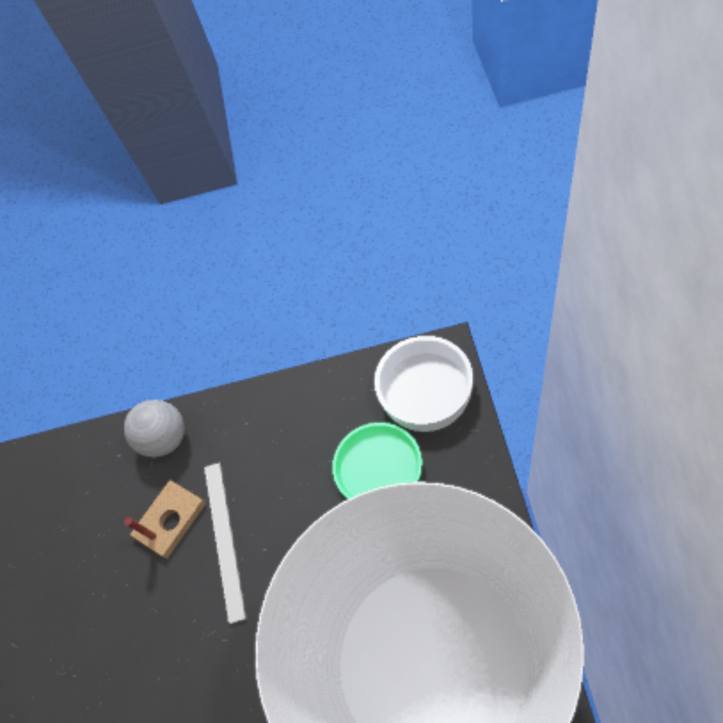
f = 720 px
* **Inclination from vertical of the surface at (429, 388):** 90 deg
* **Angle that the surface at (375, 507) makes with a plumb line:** 4 deg
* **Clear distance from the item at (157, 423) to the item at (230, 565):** 40 millimetres
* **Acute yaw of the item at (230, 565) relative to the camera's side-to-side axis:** 76 deg
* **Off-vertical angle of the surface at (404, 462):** 90 deg
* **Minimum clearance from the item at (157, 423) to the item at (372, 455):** 182 millimetres
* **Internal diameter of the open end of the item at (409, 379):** 103 millimetres
